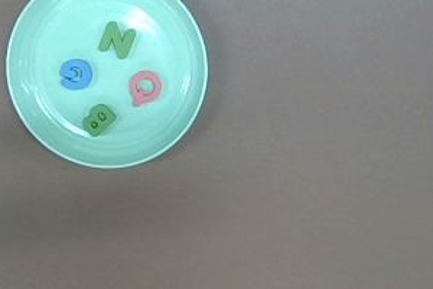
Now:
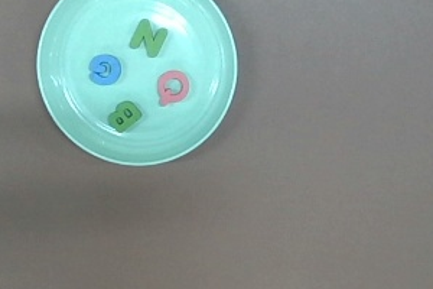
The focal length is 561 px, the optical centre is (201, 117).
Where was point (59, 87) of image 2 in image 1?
[31, 94]
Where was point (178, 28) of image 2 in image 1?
[146, 27]
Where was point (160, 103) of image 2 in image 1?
[134, 104]
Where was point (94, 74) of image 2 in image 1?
[65, 79]
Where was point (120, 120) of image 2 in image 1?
[95, 124]
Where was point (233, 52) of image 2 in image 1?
[202, 49]
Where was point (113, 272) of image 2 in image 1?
[99, 275]
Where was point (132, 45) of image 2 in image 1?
[101, 48]
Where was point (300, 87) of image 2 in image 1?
[272, 79]
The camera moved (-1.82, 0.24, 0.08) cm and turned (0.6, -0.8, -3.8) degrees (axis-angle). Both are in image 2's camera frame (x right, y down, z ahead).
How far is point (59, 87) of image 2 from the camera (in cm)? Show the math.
Same point in image 1: (31, 94)
Lens distortion: small
Without the rotation = (31, 94) rotated by (-0.6, 0.8, 3.8) degrees = (41, 89)
Disparity in x = 41 - 59 = -18 px
Pixels from centre = 41 - 201 = -160 px
Depth = (focal length × move right - pixels from centre × move ahead) / disparity = (561 × (-1.82) - (-160) × 0.08) / (-18) = (-1021.02 - (-12.8)) / (-18) = -1008.22 / (-18) = 56.0 cm
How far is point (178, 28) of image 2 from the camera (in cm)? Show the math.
Same point in image 1: (146, 27)
Lens distortion: small
Without the rotation = (146, 27) rotated by (-0.6, 0.8, 3.8) degrees = (160, 30)
Disparity in x = 160 - 178 = -18 px
Pixels from centre = 160 - 201 = -41 px
Depth = (focal length × move right - pixels from centre × move ahead) / disparity = (561 × (-1.82) - (-41) × 0.08) / (-18) = (-1021.02 - (-3.28)) / (-18) = -1017.74 / (-18) = 56.5 cm
